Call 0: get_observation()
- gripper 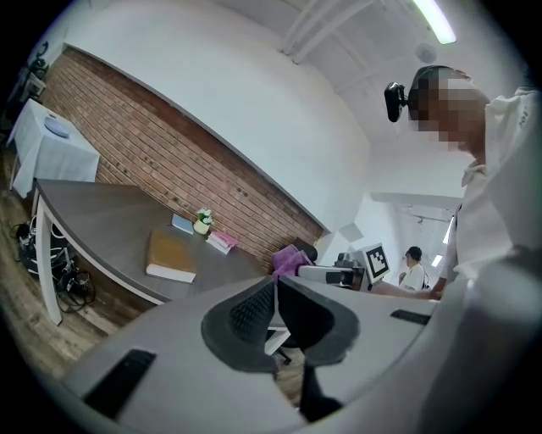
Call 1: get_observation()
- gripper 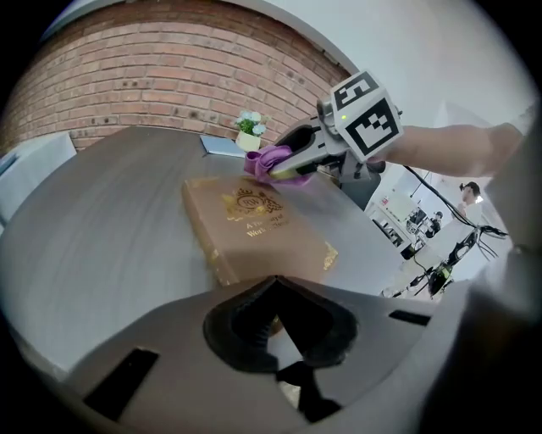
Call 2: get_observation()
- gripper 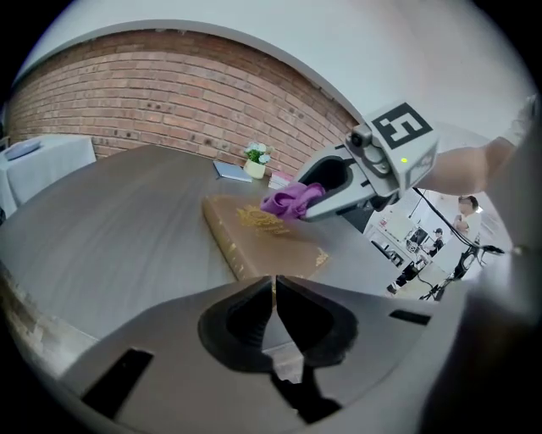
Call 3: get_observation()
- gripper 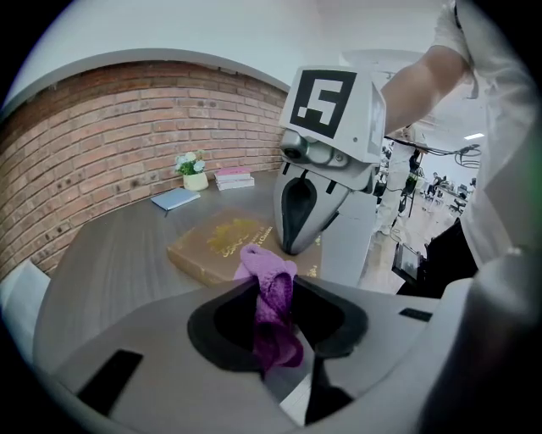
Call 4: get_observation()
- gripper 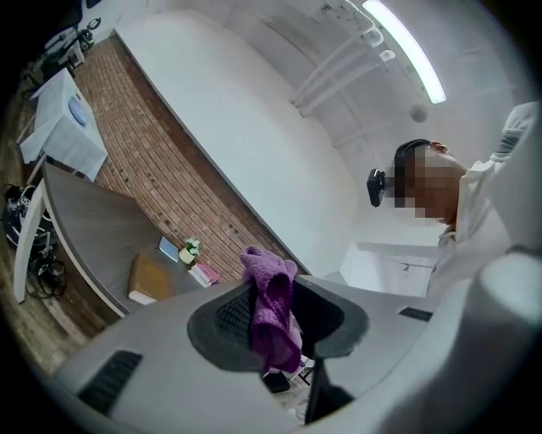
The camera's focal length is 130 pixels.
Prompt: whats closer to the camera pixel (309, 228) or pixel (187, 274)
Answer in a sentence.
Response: Of pixel (187, 274) and pixel (309, 228), the one nearer the lens is pixel (187, 274).

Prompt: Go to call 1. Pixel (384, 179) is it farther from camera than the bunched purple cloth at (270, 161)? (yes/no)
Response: Yes.

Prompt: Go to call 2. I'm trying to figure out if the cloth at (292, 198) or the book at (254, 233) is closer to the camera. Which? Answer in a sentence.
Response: Between the cloth at (292, 198) and the book at (254, 233), the one closer to the camera is the cloth.

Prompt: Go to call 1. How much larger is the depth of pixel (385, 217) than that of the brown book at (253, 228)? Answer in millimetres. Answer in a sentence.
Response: Depth-wise, pixel (385, 217) exceeds the brown book at (253, 228) by 1032 millimetres.

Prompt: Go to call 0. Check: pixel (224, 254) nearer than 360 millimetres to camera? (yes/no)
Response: No.

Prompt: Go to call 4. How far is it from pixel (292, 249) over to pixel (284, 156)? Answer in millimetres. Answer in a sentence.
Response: Pixel (292, 249) and pixel (284, 156) sit about 960 millimetres from each other.

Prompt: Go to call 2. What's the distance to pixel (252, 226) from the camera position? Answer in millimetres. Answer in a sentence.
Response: The camera is separated from pixel (252, 226) by 204 millimetres.

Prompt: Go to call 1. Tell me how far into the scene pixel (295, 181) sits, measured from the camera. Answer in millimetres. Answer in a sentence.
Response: Measured from the camera, pixel (295, 181) is 234 millimetres away.

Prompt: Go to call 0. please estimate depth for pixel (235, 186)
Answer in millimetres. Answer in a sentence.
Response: The z-distance from the camera to pixel (235, 186) is 1052 millimetres.

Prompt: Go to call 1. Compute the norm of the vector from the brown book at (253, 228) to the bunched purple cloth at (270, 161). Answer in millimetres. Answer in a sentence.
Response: The segment joining the brown book at (253, 228) and the bunched purple cloth at (270, 161) has a length of 105 millimetres.

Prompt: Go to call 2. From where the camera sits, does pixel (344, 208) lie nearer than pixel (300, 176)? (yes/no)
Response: Yes.

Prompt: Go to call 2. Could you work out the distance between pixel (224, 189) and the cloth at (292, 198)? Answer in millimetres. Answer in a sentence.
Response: From pixel (224, 189) to the cloth at (292, 198) it is 304 millimetres.

